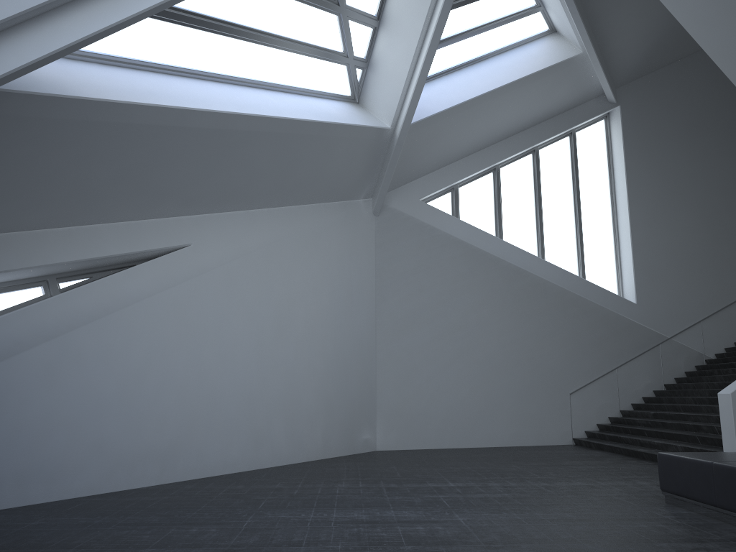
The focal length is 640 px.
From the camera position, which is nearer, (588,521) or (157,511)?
(588,521)

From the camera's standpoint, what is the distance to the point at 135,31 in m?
8.71

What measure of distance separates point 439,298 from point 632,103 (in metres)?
8.82

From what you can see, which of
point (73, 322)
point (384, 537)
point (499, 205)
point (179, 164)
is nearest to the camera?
point (384, 537)

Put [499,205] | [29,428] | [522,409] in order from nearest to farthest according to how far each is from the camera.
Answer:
[29,428]
[522,409]
[499,205]

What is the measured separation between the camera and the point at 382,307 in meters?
15.3

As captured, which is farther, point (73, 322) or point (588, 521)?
point (73, 322)

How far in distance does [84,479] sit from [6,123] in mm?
4427

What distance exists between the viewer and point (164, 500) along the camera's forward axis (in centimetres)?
775

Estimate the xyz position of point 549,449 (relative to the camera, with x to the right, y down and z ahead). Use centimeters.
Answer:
(420, 401, 1474)

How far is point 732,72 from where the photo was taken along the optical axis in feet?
36.6

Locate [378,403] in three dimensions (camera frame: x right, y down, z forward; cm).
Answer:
(24, 296, 1481)

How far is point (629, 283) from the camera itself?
1786 centimetres

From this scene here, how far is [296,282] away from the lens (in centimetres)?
1251

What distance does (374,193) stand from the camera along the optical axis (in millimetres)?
15433

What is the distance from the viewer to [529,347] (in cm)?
1631

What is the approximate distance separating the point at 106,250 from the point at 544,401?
1144 centimetres

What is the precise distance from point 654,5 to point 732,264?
7.87 m

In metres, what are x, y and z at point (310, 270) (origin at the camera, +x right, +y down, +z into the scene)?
(-1.16, -0.11, 12.99)

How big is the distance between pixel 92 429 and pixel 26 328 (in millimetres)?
1581

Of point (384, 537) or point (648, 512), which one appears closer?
point (384, 537)

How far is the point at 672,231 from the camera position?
18.4 metres

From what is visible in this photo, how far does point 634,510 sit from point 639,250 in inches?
488
